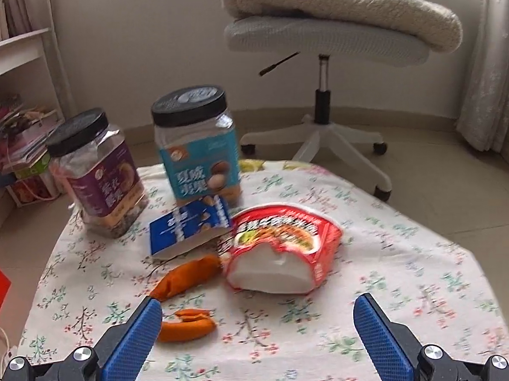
How long do you think the small blue carton is?
1) 28 inches
2) 8 inches
3) 4 inches
4) 15 inches
=> 3) 4 inches
Depth of the small blue carton from the viewer?
1) 12 inches
2) 4 inches
3) 8 inches
4) 6 inches
=> 1) 12 inches
